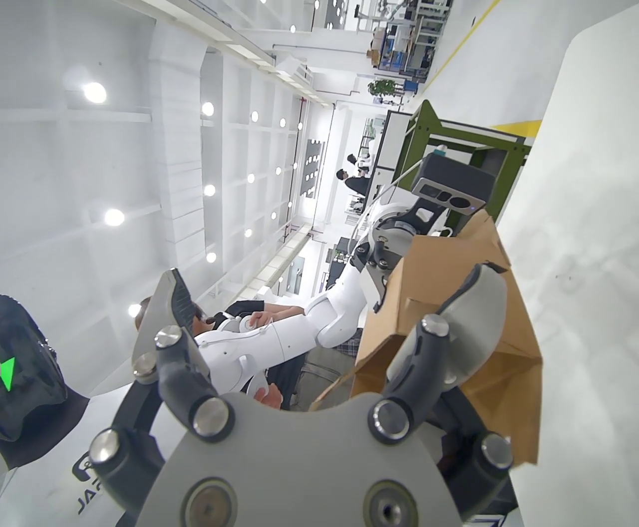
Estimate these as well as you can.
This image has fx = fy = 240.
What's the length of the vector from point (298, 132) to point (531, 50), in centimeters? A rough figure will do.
599

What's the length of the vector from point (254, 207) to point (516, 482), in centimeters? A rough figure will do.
616

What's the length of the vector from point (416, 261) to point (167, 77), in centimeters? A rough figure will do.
508

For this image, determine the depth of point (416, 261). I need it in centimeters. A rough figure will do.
19

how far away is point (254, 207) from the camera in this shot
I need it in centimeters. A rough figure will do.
601

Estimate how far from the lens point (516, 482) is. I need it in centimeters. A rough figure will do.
27

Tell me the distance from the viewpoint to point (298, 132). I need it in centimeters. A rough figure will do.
663

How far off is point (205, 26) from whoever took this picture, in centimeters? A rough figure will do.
342

